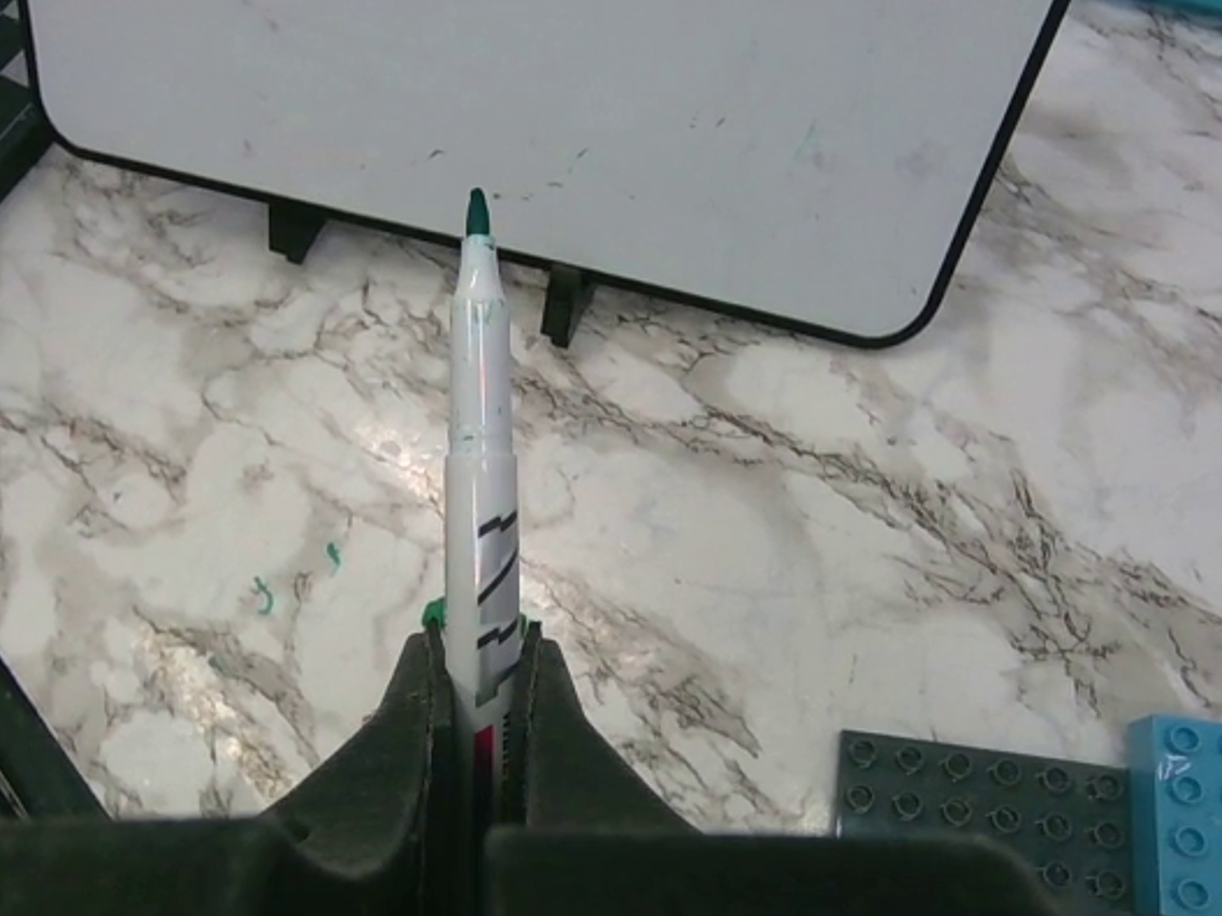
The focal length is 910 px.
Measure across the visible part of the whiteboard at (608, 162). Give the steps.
Actual size ≈ 37.4 cm
Edge pixels: (124, 162), (993, 162)
Apparent size = 993 - 124 = 869 px
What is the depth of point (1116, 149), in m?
0.407
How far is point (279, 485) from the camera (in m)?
0.419
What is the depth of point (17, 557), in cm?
43.0
